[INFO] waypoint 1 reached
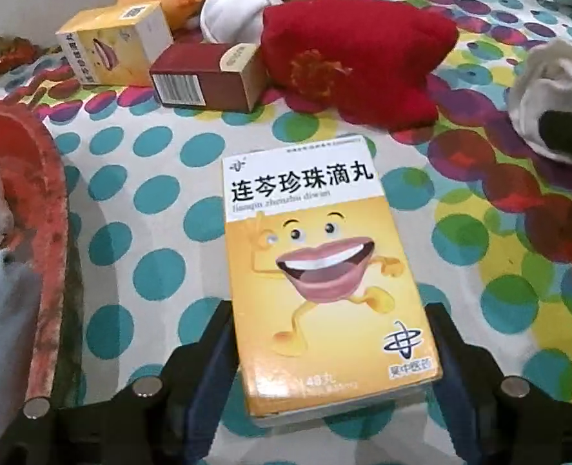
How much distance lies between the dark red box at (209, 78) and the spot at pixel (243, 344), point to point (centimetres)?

14.8 centimeters

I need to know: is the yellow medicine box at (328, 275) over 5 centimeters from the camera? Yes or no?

Yes

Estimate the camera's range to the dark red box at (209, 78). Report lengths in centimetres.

19.4 centimeters

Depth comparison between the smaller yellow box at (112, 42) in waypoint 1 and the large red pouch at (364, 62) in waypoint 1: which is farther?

The smaller yellow box

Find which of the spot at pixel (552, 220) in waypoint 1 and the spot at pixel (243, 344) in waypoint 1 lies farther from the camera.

The spot at pixel (552, 220) in waypoint 1

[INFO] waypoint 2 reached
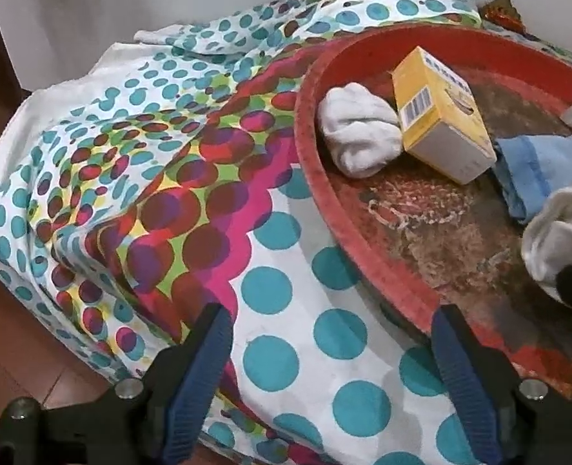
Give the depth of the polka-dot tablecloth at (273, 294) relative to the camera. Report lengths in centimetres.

18.1 centimeters

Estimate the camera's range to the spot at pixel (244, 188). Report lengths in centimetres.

21.8 centimeters

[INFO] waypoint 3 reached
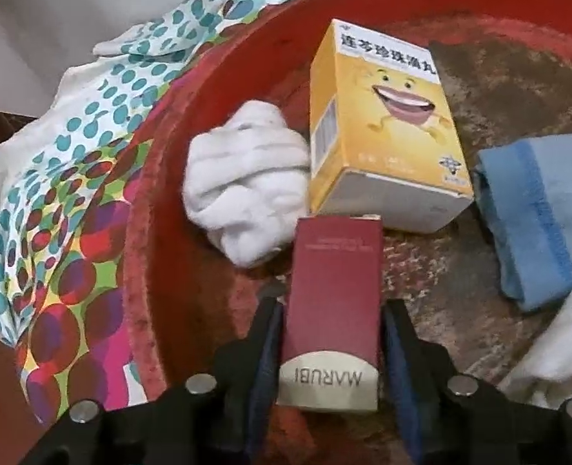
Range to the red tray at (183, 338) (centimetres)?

12.4 centimeters

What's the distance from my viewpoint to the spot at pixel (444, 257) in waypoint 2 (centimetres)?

19.3 centimeters

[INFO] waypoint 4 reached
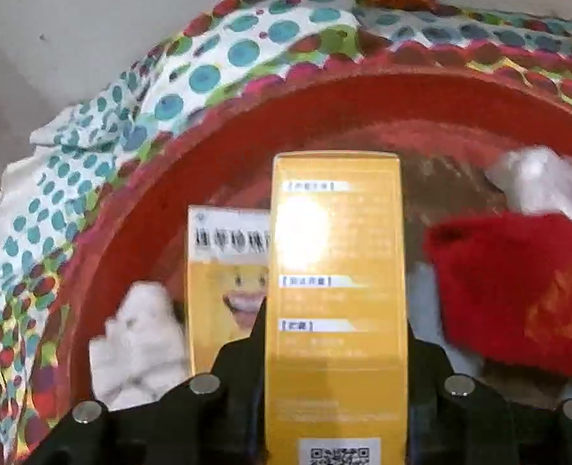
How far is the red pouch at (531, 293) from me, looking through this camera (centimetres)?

11.0 centimeters

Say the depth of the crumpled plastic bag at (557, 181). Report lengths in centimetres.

15.6 centimeters

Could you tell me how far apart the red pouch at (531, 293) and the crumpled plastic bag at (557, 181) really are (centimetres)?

8.1 centimeters

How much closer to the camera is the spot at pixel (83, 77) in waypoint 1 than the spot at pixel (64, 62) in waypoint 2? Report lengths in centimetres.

65.1 centimeters

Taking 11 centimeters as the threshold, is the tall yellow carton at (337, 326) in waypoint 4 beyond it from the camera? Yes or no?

No

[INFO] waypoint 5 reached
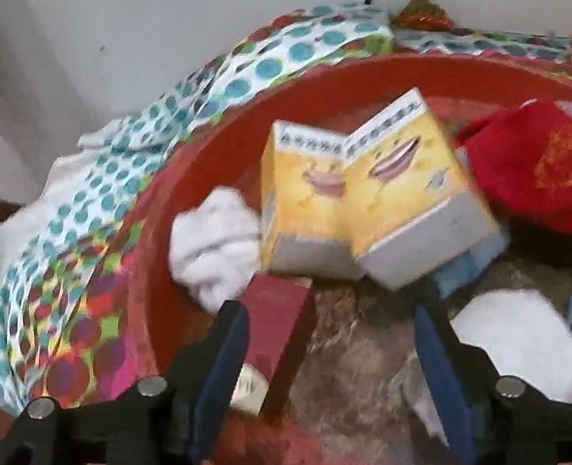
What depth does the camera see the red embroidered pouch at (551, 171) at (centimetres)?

14.6 centimeters

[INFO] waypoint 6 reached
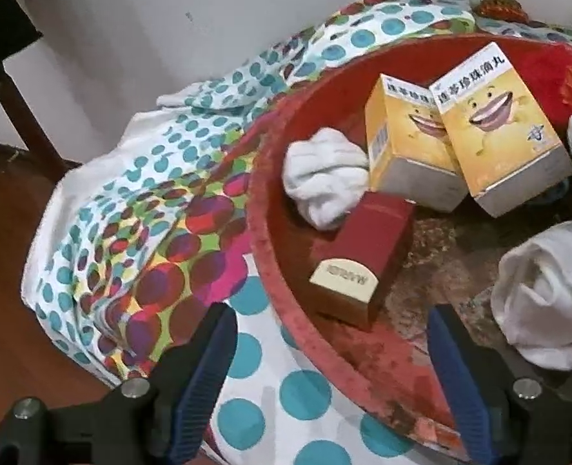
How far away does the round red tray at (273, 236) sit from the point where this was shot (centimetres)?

18.8 centimeters

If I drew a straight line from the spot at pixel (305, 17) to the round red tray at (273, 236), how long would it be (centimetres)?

45.5 centimeters

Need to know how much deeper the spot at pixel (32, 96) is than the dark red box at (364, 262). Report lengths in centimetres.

96.5 centimeters

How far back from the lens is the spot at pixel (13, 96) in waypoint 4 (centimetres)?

60.5 centimeters

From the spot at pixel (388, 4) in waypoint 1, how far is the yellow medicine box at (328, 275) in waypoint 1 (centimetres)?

13.4 centimeters

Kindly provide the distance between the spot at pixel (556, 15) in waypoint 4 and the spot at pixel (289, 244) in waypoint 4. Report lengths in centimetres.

37.1 centimeters

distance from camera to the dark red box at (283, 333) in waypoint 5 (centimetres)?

15.7 centimeters

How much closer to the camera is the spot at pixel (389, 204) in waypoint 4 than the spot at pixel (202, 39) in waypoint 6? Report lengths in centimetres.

55.0 centimeters

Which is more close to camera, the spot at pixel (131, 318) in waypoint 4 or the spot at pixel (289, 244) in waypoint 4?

The spot at pixel (289, 244) in waypoint 4

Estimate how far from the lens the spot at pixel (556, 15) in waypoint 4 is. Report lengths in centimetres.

26.6 centimeters

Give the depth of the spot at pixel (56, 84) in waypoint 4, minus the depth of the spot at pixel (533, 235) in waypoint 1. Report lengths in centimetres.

40.9 centimeters

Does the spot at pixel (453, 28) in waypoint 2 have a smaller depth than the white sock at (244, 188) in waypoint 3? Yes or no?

No

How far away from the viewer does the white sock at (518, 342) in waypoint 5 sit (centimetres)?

11.1 centimeters

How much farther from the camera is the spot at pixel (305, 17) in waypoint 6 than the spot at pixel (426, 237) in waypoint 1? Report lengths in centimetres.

36.5 centimeters

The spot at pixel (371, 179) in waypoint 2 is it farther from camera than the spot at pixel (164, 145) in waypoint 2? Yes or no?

No

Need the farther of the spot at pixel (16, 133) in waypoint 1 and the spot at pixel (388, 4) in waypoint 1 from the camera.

The spot at pixel (16, 133) in waypoint 1

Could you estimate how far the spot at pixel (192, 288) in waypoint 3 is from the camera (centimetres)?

14.3 centimeters

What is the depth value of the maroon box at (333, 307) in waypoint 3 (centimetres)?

10.5 centimeters

